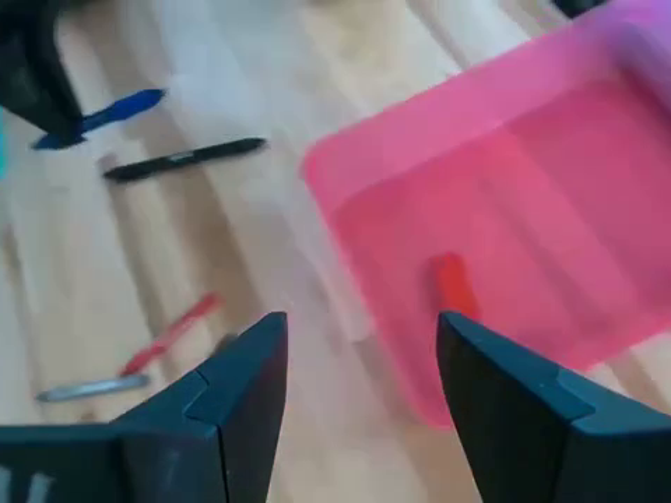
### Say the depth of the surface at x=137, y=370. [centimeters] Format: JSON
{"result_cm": 32.8}

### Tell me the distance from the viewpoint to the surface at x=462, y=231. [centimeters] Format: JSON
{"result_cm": 32.9}

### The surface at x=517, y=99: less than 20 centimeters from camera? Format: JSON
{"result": false}

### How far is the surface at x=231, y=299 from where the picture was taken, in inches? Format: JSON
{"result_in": 13.3}

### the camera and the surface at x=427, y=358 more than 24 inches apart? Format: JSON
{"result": false}

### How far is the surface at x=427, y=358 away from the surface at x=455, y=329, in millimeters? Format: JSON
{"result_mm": 217}

